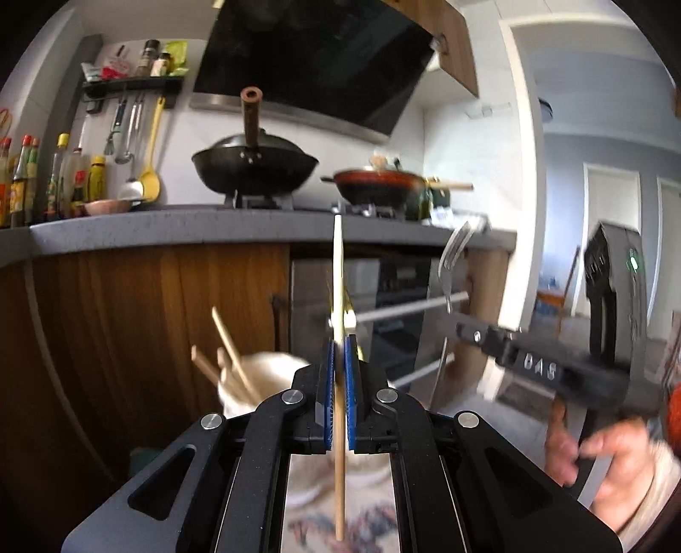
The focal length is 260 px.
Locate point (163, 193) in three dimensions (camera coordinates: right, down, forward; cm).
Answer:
(-61.2, -30.2, 71.9)

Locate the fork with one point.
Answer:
[453,260]

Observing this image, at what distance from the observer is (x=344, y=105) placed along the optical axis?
916 millimetres

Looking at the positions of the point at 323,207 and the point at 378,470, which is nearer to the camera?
the point at 378,470

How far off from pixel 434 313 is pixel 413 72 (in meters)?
1.034

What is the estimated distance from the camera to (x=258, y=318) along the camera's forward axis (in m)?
0.430

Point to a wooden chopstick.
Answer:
(339, 272)

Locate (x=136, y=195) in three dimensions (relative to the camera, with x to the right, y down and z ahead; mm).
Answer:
(-669, -281, 632)

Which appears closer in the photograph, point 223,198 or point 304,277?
point 304,277

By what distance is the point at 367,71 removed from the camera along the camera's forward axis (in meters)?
0.813

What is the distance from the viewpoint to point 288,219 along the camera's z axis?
393 millimetres

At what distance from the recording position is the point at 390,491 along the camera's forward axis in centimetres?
22.4

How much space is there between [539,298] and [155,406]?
2691mm

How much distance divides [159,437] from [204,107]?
994 millimetres

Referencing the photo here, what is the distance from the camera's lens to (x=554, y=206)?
253.0 centimetres

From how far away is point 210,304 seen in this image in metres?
0.377

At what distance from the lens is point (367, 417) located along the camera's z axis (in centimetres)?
7.1

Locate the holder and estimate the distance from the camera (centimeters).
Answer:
(273,374), 22.5 centimeters

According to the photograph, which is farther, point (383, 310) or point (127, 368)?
point (383, 310)

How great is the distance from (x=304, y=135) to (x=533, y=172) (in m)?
1.018
